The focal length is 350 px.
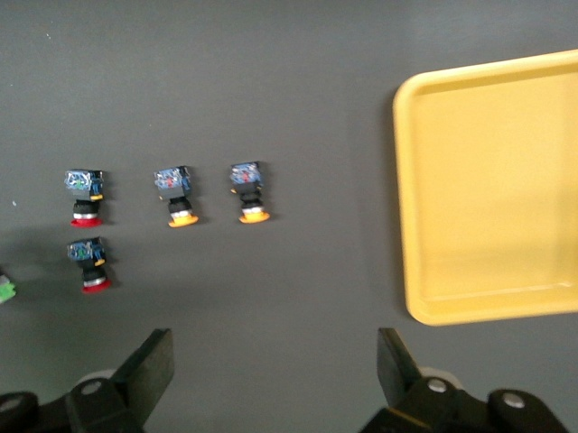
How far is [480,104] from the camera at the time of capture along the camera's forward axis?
16.96 inches

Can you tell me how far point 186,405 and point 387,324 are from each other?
366 mm

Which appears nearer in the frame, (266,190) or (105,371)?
(266,190)

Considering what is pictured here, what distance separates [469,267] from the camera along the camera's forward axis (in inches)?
19.28

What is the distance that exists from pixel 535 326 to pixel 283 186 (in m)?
0.423

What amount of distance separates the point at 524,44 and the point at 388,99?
6.59 inches

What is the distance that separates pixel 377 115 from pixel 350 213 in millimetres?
134

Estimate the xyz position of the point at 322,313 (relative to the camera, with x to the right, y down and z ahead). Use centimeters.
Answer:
(4.7, 14.4, 52.6)

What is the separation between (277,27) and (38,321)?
1.908ft

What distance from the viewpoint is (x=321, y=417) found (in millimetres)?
578

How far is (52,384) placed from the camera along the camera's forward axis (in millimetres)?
596

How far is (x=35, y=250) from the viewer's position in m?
0.530

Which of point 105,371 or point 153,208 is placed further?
point 105,371

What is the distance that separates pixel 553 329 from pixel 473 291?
13.6 centimetres

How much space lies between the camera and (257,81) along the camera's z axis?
0.444 meters

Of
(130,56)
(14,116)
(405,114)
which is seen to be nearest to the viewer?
(405,114)

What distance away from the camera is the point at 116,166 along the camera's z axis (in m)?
0.486

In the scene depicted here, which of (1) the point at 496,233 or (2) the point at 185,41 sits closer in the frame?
(2) the point at 185,41

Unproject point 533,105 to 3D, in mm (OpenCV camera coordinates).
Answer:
(299, -140, 428)

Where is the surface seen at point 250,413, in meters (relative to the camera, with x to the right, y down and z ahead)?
(-0.069, 0.331, 0.585)

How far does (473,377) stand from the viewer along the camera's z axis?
539mm

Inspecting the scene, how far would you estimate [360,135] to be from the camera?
453 mm

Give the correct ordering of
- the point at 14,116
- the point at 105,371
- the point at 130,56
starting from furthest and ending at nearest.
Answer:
the point at 105,371 → the point at 14,116 → the point at 130,56
